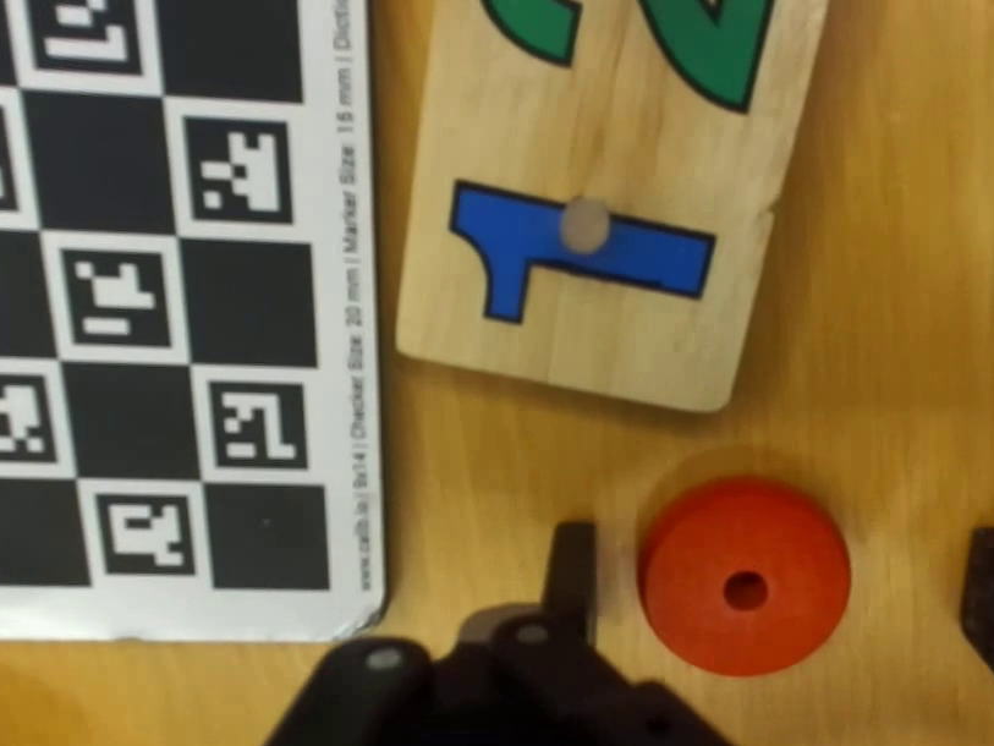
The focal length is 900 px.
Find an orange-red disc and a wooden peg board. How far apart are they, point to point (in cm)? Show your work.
Orange-red disc: at (746, 576), depth ≈ 15.7 cm
Wooden peg board: at (567, 355), depth ≈ 14.0 cm
Offset in the image plane ≈ 4.8 cm
Depth offset = 15.7 − 14.0 = 1.7 cm
Distance = √(offset in the image plane² + depth offset²) = √(4.8² + 1.7²) = 5.1 cm
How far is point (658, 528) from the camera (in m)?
0.154
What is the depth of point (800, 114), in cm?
13.9
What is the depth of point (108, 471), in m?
0.148
